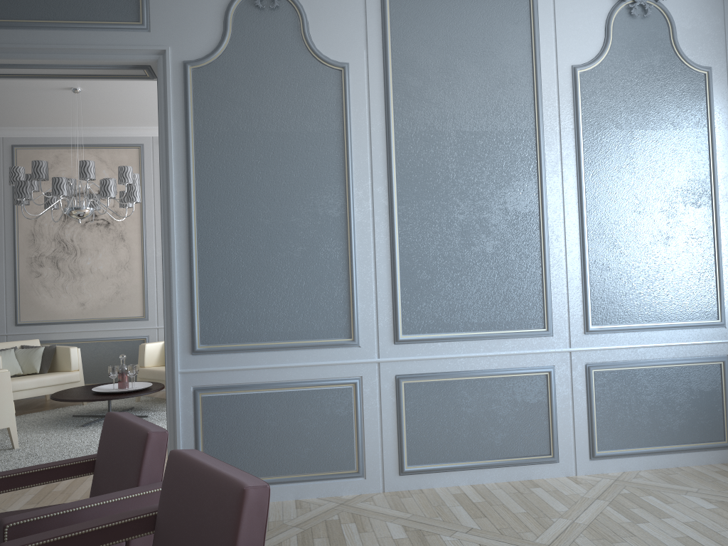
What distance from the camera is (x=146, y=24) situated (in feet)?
10.1

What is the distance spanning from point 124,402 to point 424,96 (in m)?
4.29

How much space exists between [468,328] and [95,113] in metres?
4.45

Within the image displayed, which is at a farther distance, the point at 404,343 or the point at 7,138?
the point at 7,138

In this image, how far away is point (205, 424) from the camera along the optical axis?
10.1 ft

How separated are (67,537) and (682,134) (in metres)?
3.42

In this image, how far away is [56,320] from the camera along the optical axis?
21.0 feet

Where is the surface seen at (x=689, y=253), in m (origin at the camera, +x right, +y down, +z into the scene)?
(1.78, -0.05, 3.45)

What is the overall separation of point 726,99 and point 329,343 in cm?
259

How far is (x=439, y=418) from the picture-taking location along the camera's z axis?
3.22 metres

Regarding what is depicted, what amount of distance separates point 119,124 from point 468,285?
4618 mm

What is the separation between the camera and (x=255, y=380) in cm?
310

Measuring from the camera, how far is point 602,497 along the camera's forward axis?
9.81 feet

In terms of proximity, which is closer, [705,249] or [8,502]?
[8,502]

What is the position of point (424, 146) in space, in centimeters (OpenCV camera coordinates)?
(31, -60, 326)

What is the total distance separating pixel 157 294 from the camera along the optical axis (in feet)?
21.5

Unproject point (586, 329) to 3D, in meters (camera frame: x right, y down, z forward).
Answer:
(1.18, 0.36, 3.35)

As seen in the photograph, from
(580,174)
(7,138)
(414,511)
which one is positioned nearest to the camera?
(414,511)

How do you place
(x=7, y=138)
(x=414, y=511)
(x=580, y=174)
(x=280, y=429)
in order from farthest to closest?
(x=7, y=138) > (x=580, y=174) > (x=280, y=429) > (x=414, y=511)

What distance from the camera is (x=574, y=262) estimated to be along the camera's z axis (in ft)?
11.0

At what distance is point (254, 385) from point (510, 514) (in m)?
1.34

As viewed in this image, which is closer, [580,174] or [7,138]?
[580,174]

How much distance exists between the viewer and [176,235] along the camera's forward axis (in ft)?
10.1
